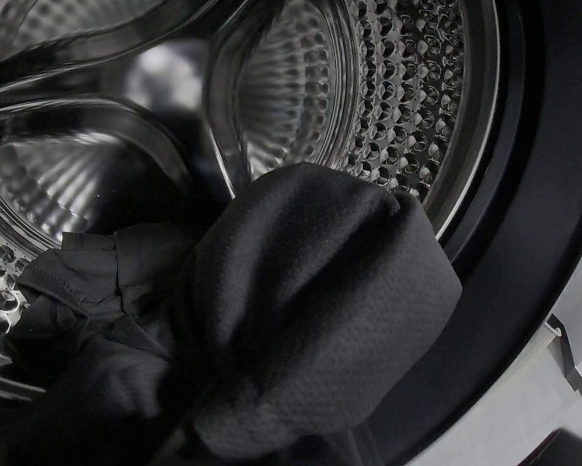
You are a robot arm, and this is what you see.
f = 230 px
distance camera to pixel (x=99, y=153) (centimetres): 17.3
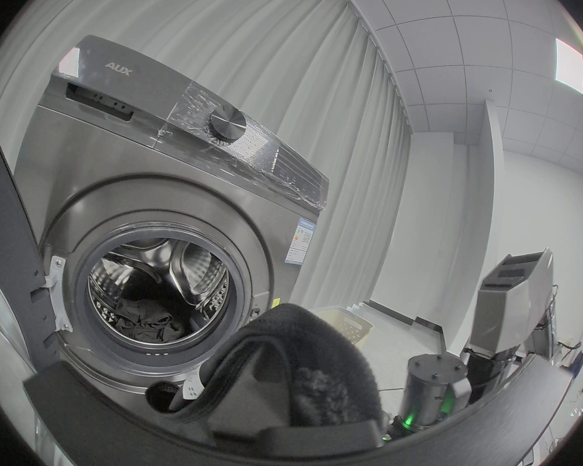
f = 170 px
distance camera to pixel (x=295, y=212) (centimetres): 37.7
